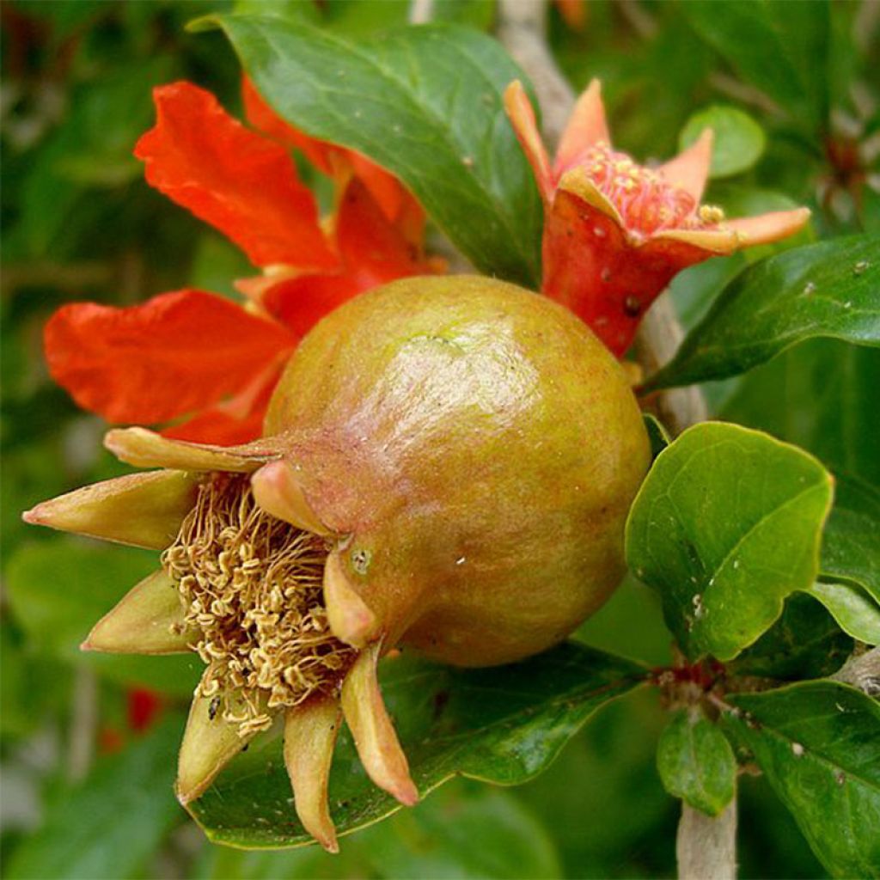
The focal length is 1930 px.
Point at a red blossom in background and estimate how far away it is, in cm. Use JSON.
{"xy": [273, 235], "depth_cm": 21.4}
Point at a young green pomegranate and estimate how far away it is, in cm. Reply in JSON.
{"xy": [377, 522], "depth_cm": 17.0}
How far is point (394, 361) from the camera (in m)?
0.175
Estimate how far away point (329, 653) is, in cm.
17.3
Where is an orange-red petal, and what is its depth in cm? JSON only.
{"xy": [159, 355], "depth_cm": 21.4}
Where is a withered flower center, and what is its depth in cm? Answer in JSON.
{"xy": [253, 605], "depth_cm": 17.5}
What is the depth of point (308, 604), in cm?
17.5
